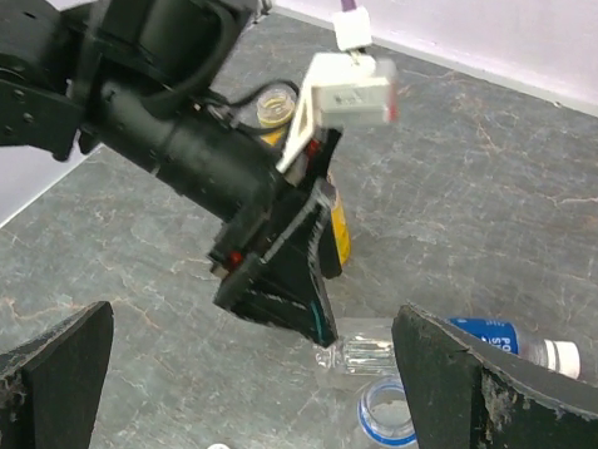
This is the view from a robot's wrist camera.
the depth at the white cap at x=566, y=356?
Approx. 0.397 meters.

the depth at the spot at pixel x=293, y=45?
Approx. 0.822 meters.

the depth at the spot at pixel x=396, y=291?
Approx. 0.510 meters.

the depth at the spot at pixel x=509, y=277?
Approx. 0.496 meters.

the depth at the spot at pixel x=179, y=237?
Approx. 0.619 meters.

